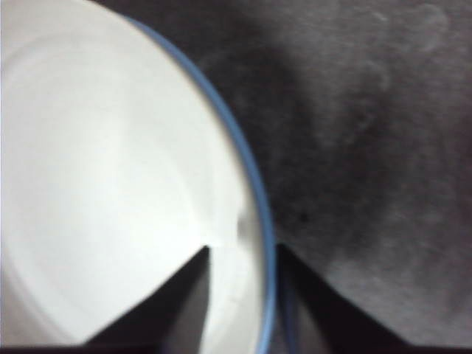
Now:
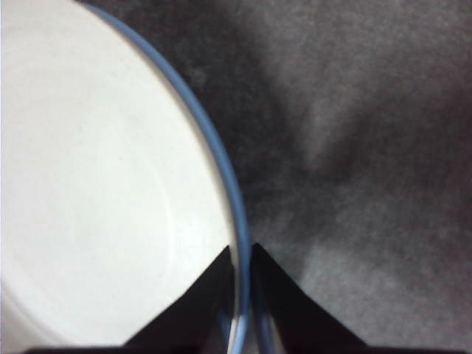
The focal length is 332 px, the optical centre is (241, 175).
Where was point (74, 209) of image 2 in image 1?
out of view
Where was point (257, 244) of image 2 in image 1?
on the gripper
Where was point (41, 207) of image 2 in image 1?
out of view
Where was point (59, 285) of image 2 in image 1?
out of view
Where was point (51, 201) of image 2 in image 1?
out of view
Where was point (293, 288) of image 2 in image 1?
on the gripper
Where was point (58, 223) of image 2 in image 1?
out of view
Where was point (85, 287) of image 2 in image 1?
out of view
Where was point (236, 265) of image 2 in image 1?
on the gripper
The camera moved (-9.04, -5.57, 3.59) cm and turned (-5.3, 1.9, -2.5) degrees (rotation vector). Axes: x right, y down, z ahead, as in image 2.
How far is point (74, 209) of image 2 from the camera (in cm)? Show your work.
Match in image 1: out of view, so can't triangulate
Depth ≈ 16.6 cm
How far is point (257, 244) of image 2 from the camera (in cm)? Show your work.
Match in image 1: it moves with the camera, so can't triangulate
Depth ≈ 12.3 cm
